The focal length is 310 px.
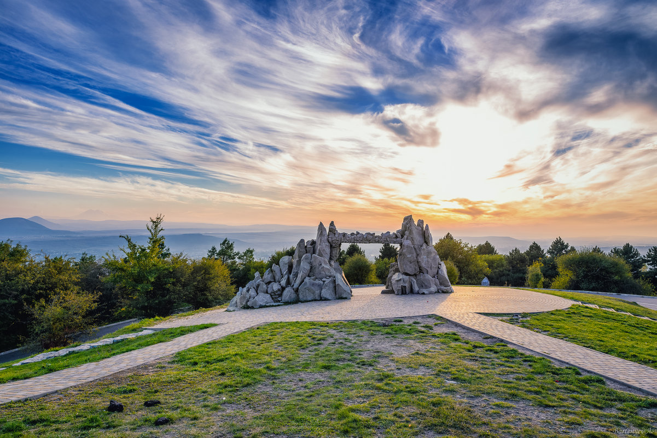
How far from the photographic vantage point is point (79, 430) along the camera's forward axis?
6.19 m

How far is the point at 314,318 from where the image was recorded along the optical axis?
16.8m

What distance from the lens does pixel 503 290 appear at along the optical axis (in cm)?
2755

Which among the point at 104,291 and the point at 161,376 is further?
the point at 104,291

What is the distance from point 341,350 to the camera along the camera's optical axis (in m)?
10.9

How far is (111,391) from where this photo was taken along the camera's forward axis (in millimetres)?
8055

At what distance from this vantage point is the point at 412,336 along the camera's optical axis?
12609 millimetres

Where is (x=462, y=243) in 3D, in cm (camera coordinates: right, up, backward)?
(2153, -395, -5016)

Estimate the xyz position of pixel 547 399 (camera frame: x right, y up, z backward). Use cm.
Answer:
(495, -408, -704)

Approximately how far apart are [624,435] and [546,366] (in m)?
3.44

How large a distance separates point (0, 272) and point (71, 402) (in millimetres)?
29213

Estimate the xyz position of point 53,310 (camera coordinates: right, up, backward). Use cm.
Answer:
(-1941, -648, -2203)

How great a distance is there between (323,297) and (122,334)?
12346mm

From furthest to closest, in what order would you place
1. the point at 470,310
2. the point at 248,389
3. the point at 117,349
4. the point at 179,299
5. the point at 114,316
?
1. the point at 114,316
2. the point at 179,299
3. the point at 470,310
4. the point at 117,349
5. the point at 248,389

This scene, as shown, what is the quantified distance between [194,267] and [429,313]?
2755 cm

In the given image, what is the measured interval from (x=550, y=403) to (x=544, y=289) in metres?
27.4

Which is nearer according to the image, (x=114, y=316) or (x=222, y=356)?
(x=222, y=356)

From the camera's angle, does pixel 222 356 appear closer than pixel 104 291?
Yes

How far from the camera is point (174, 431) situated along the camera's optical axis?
6.05 metres

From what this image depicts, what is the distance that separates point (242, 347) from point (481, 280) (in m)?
46.0

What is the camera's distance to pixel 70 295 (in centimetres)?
2519

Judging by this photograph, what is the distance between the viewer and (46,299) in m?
28.2

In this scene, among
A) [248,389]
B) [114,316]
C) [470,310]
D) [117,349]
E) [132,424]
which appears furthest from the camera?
[114,316]
